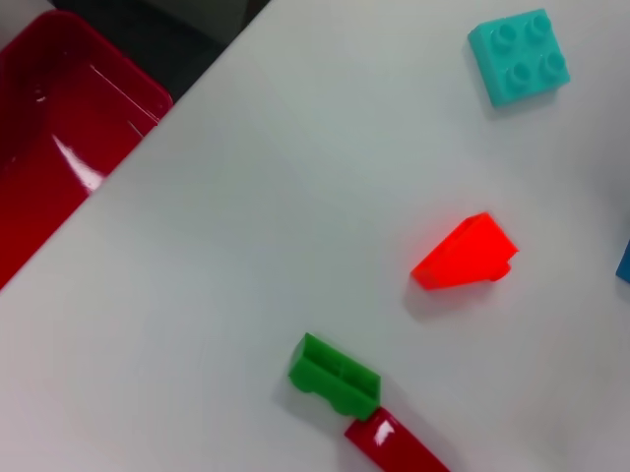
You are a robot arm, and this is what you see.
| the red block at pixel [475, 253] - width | 2 cm |
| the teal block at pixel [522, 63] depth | 23 cm |
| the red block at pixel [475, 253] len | 3 cm |
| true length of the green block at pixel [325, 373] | 3 cm |
